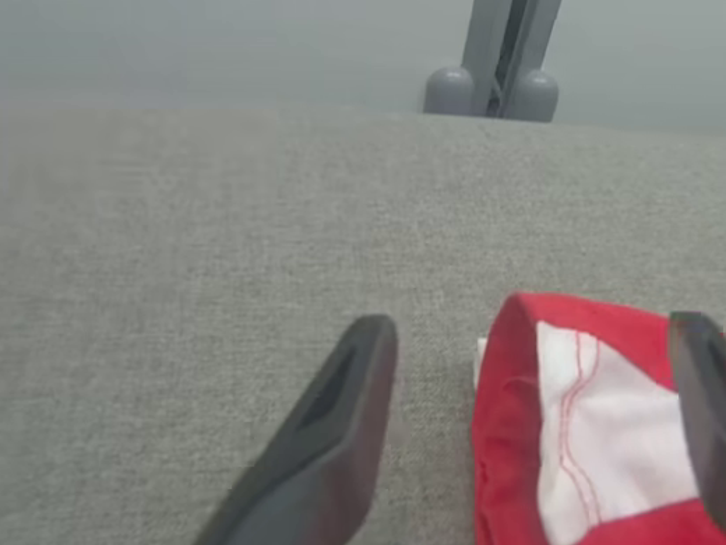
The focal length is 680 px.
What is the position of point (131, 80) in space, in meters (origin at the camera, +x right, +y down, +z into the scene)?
(-0.171, -0.147, 0.583)

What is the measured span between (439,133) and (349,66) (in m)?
0.313

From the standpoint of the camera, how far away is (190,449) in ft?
0.549

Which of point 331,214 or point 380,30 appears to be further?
point 380,30

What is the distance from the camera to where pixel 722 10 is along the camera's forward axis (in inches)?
21.04

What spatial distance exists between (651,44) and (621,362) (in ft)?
1.671

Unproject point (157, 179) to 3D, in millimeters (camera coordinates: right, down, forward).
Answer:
(-65, -30, 246)

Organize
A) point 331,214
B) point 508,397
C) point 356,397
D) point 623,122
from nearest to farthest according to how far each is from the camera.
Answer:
point 356,397 → point 508,397 → point 331,214 → point 623,122

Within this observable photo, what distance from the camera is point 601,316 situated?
5.84 inches

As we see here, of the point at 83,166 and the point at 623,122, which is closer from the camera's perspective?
the point at 83,166

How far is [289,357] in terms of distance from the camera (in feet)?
0.615

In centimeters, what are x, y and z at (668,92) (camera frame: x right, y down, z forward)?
(27.9, -17.0, 59.6)

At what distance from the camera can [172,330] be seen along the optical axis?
0.194 metres

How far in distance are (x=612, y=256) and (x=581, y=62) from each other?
1.345ft

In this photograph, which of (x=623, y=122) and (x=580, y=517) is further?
(x=623, y=122)

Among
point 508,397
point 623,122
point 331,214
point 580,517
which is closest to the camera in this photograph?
point 580,517

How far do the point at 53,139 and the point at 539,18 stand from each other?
41.6 cm

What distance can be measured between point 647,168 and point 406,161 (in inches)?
4.13

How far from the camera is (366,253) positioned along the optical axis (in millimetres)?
221

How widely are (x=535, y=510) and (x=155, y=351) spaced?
0.334ft

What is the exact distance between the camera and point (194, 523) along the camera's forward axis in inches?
6.06

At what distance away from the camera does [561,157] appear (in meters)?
0.280

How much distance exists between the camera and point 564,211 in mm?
247
